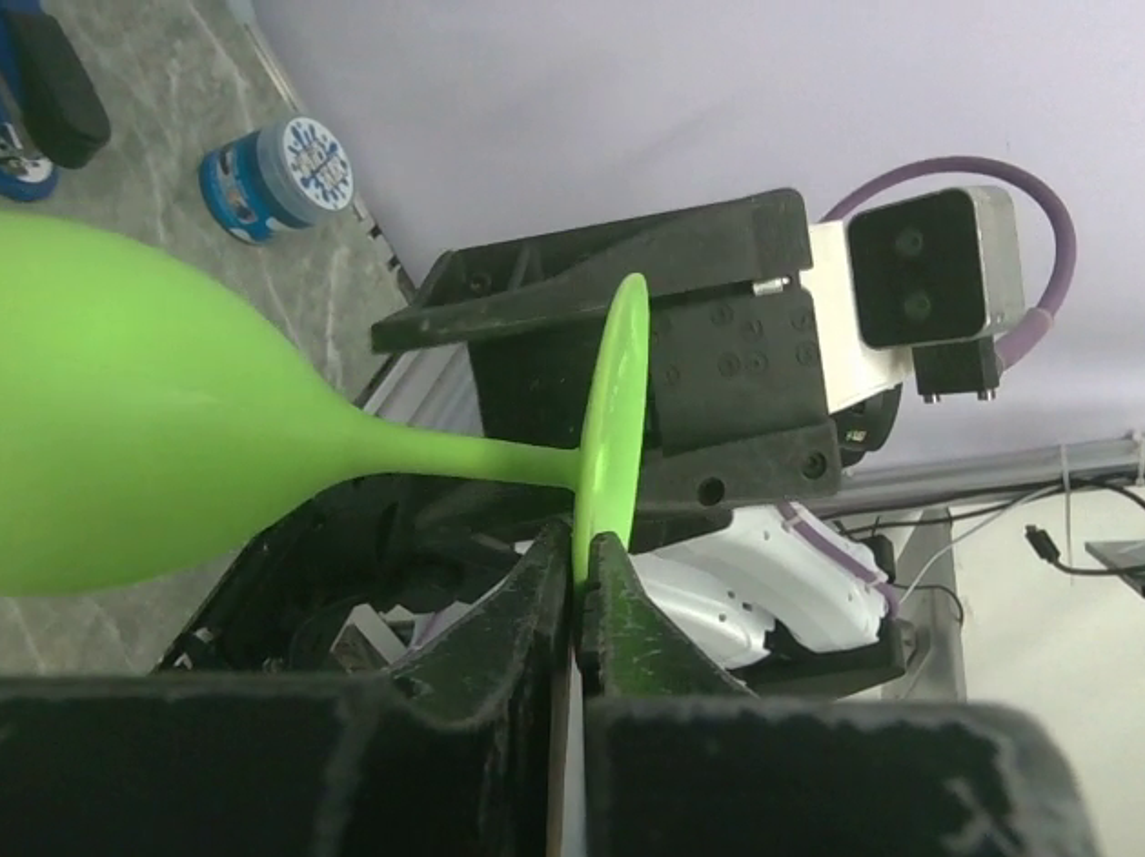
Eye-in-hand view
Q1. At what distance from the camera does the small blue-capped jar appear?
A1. 46.9 centimetres.

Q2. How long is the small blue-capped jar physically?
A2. Somewhere around 9.1 centimetres.

